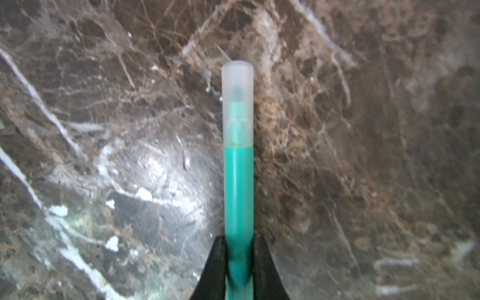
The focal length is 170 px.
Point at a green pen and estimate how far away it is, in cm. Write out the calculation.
Position in the image: (239, 197)
Endpoints: (224, 180), (253, 180)
Apparent size = 253 − 224 = 29 px
Real size ≈ 1.4 cm
Distance from the camera = focal length × real size / apparent size = 170 × 1.4 / 29 = 8.2 cm
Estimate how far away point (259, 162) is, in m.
0.094
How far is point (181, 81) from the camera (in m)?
0.091
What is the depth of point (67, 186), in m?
0.104
